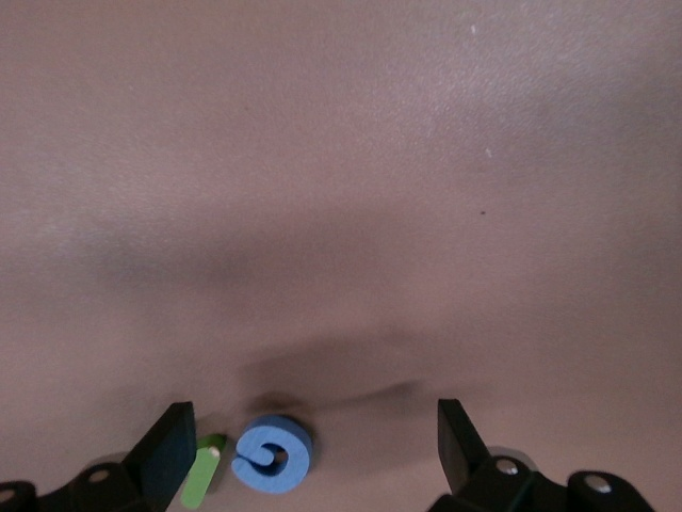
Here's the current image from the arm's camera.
Q: The spot at pixel (x=477, y=181) closer than the spot at pixel (x=75, y=473)? (Y/N)
A: Y
Q: Is the green letter at (x=204, y=476) in front of the spot at pixel (x=562, y=92), as seen from the camera? (Y/N)
A: N
Q: Would you say the spot at pixel (x=262, y=286) sits under 8cm away from the camera? (Y/N)
A: N
Q: If I drew a straight line from the spot at pixel (x=524, y=182) to the green letter at (x=204, y=476), how long would it be? Round it.
A: 17cm
Q: What's the depth to the spot at pixel (x=667, y=333)? Round it.
A: 16cm
Q: How far is the spot at pixel (x=262, y=286) away from the spot at pixel (x=562, y=92)? Round it.
A: 13cm
Q: distance from camera to the spot at pixel (x=345, y=293)? Round it.
A: 16cm
Q: How far are the spot at pixel (x=345, y=293) and the spot at pixel (x=477, y=181) from each other? Round it.
A: 7cm
